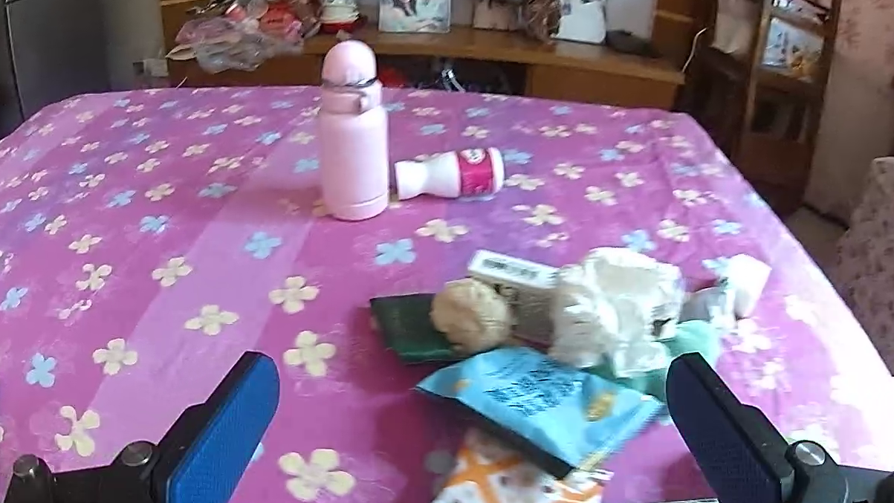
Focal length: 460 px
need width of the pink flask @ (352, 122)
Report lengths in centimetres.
Approximately 6.2 cm
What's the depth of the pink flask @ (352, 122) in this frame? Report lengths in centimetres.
Approximately 38.5 cm
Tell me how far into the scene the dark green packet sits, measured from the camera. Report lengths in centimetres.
Approximately 30.8 cm
